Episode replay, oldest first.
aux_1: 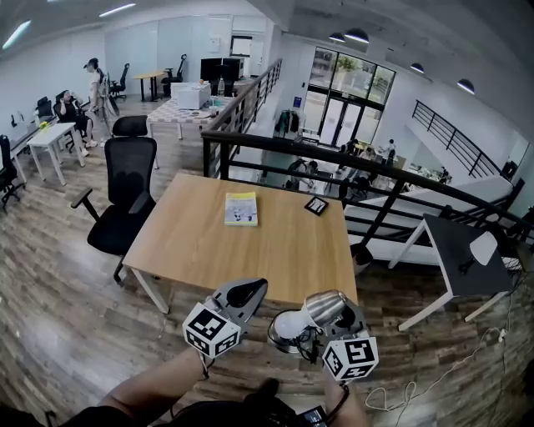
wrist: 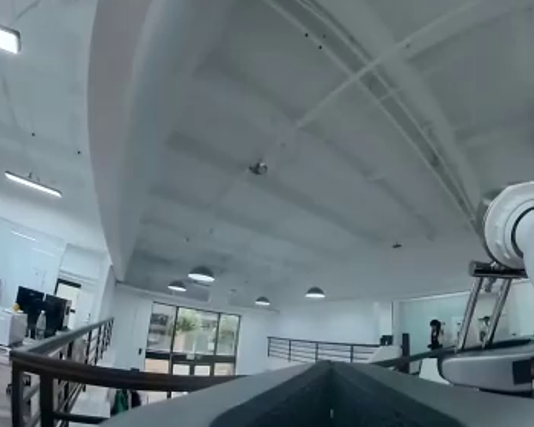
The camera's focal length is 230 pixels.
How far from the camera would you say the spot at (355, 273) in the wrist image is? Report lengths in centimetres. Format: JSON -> {"answer_cm": 612}
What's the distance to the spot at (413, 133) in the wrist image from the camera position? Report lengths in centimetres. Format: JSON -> {"answer_cm": 241}
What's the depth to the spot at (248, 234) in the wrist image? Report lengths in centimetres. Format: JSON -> {"answer_cm": 617}
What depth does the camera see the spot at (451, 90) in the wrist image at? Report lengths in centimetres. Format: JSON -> {"answer_cm": 188}
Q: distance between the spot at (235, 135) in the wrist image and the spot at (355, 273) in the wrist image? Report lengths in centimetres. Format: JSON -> {"answer_cm": 492}
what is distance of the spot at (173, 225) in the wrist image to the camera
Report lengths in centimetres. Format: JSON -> {"answer_cm": 612}
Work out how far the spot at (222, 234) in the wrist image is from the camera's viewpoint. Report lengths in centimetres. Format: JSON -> {"answer_cm": 632}
